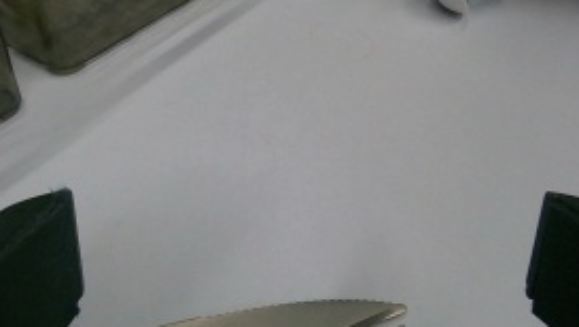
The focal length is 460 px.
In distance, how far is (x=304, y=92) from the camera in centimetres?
24.4

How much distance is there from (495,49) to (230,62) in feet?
0.577

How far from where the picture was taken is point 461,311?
0.169m

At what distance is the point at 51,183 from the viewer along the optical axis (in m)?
0.176

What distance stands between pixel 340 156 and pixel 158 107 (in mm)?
89

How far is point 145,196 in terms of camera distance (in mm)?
179

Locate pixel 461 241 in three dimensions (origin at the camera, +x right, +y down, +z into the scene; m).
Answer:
(0.070, 0.032, 0.192)

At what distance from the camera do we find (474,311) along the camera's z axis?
0.557 feet

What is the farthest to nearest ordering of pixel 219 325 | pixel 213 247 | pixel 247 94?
pixel 247 94
pixel 213 247
pixel 219 325

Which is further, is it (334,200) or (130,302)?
(334,200)

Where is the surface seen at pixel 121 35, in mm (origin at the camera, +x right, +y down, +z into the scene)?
(-89, -68, 241)

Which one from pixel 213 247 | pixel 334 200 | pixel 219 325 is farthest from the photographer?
pixel 334 200

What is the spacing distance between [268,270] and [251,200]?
0.033 metres

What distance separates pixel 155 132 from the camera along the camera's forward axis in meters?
0.205

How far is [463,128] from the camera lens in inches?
9.61

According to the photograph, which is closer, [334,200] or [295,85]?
[334,200]

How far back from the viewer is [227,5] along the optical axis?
29.4 centimetres

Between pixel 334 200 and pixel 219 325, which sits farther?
pixel 334 200

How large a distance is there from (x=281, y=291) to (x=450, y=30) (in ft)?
0.763

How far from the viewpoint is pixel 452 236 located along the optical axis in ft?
0.631

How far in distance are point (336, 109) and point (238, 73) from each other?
0.055 m

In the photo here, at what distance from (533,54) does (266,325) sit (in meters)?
0.265

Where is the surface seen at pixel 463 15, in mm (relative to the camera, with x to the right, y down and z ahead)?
(122, -104, 335)
